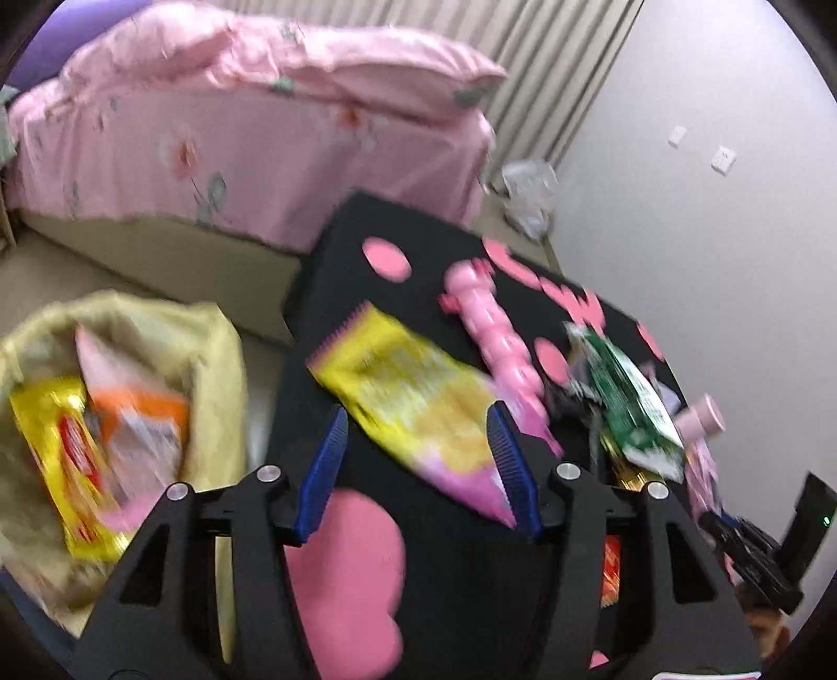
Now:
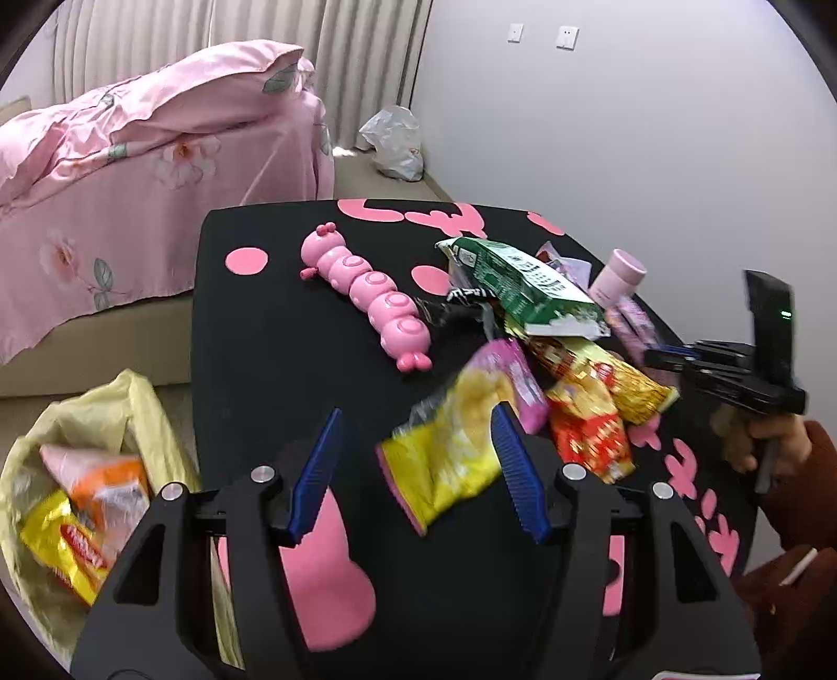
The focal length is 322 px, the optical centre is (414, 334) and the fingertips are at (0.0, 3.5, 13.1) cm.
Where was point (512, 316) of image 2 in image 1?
[611, 429]
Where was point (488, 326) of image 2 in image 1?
[594, 433]
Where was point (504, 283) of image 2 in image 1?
[615, 394]
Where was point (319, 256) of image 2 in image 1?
[463, 289]
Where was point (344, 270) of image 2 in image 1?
[485, 316]
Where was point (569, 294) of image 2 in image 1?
[667, 431]
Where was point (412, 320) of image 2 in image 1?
[539, 403]
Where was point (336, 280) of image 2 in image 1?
[474, 323]
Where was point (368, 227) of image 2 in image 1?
[507, 279]
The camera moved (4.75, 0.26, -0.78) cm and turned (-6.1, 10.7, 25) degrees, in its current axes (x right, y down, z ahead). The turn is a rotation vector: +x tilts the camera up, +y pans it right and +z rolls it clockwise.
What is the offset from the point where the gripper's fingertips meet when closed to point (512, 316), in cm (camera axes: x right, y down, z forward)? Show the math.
In image 1: (611, 429)
Lens distortion: too large to triangulate
Depth by eye ~ 23.3 cm
Right of the camera ~ 7.3 cm
Down from the camera ~ -1.3 cm
From the fingertips = (right, down, depth) - fingertips = (7.3, -1.3, 23.3) - (0.0, 3.5, 13.1) = (7.3, -4.8, 10.2) cm
Between the fingers? no
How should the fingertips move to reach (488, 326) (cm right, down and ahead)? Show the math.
In image 1: (594, 433)
Lens distortion: too large to triangulate
Depth by eye ~ 23.3 cm
Right of the camera = (x - centre x) * depth / focal length = (488 - 414) * 23.3 / 322 = 5.4 cm
Down from the camera = (y - centre y) * depth / focal length = (326 - 334) * 23.3 / 322 = -0.6 cm
From the fingertips = (right, down, depth) - fingertips = (5.4, -0.6, 23.3) - (0.0, 3.5, 13.1) = (5.4, -4.1, 10.2) cm
Between the fingers? no
